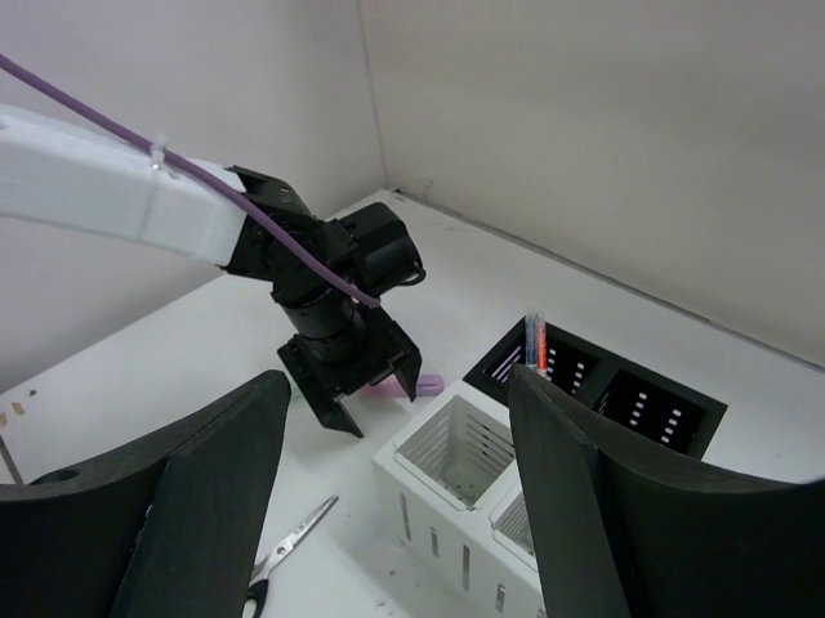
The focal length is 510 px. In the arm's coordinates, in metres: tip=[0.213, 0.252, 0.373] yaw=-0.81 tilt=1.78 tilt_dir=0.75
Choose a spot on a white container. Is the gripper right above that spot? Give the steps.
White container: at (442, 520)
Spot straight below the gripper: below the picture
Error right in the picture ≈ 0.008 m
Error up in the picture ≈ 0.085 m
Picture right, in the arm's axes = (cos(yaw), sin(yaw)) = (cos(-0.81), sin(-0.81)) = (0.689, -0.724)
Picture up, in the arm's axes = (-sin(yaw), cos(yaw)) = (0.724, 0.689)
Move = error right * picture right + error up * picture up = 0.008 * (0.689, -0.724) + 0.085 * (0.724, 0.689) = (0.067, 0.053) m
New position = tip + move = (0.213, 0.252) + (0.067, 0.053) = (0.280, 0.305) m
Distance to move = sqrt(0.067^2 + 0.053^2) = 0.085 m
Lined up (within 0.02 m)? 0.085 >= 0.02, so no
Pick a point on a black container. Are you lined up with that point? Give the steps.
Black container: at (637, 398)
Spot straight below the gripper: below the picture
Error right in the picture ≈ 0.183 m
Error up in the picture ≈ 0.198 m
Picture right, in the arm's axes = (cos(yaw), sin(yaw)) = (cos(-0.81), sin(-0.81)) = (0.689, -0.724)
Picture up, in the arm's axes = (-sin(yaw), cos(yaw)) = (0.724, 0.689)
Move = error right * picture right + error up * picture up = 0.183 * (0.689, -0.724) + 0.198 * (0.724, 0.689) = (0.269, 0.004) m
New position = tip + move = (0.213, 0.252) + (0.269, 0.004) = (0.482, 0.256) m
Distance to move = sqrt(0.269^2 + 0.004^2) = 0.269 m
Lined up (within 0.02 m)? 0.269 >= 0.02, so no
